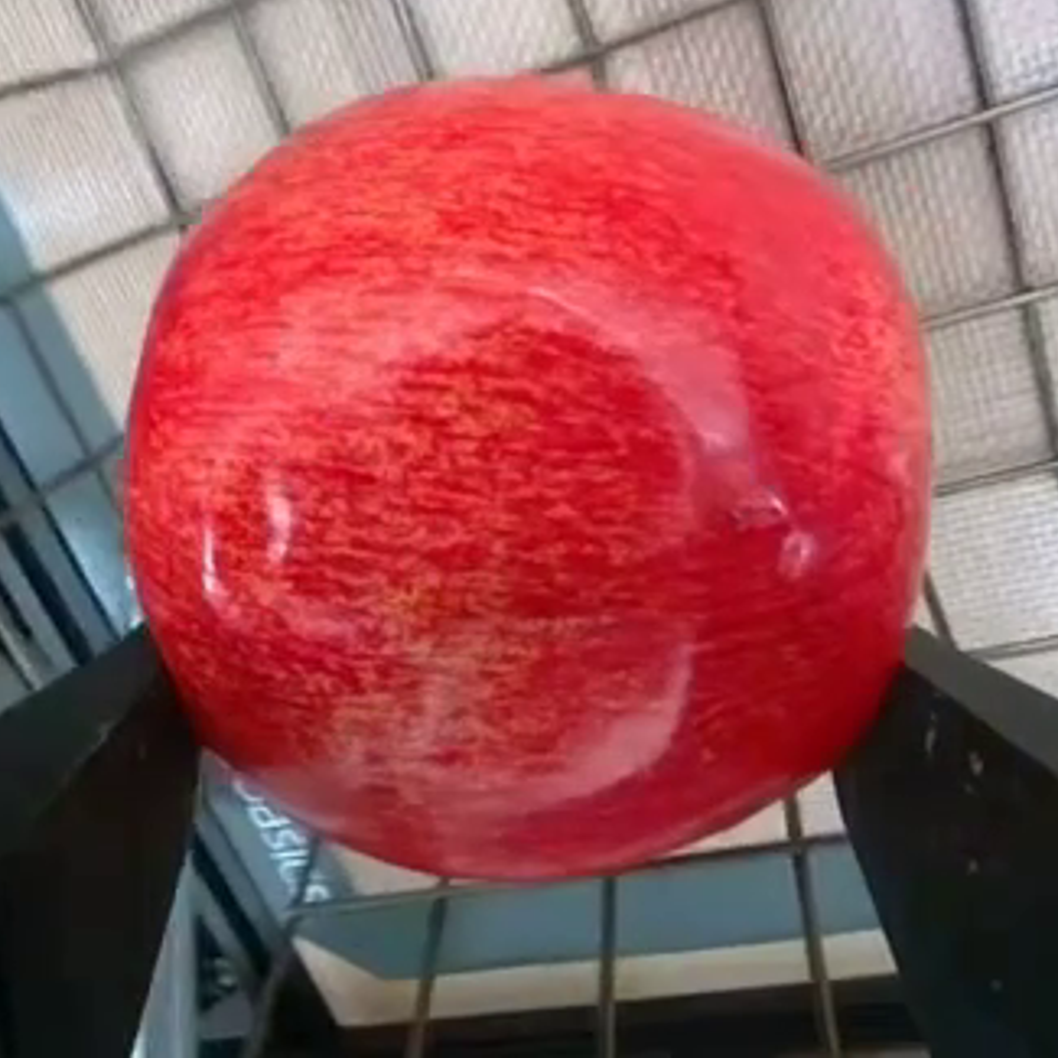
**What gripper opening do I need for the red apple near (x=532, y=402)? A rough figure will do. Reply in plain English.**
To fit around the red apple near (x=532, y=402), the fingers should spread 60 mm.

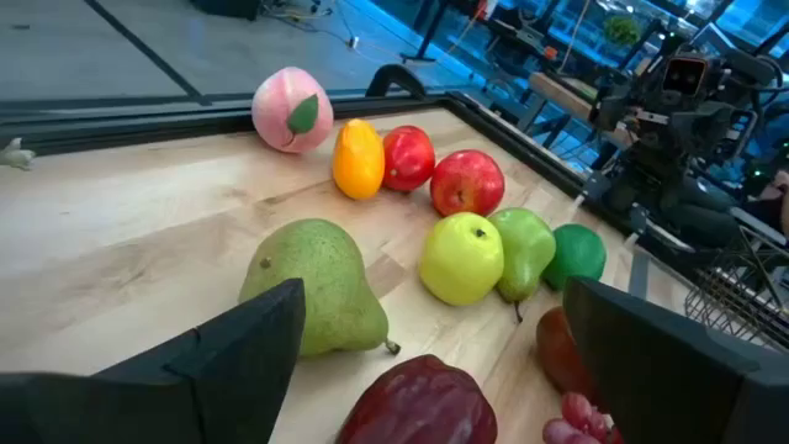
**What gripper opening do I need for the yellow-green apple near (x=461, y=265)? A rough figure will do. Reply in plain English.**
To fit around the yellow-green apple near (x=461, y=265), the fingers should spread 66 mm.

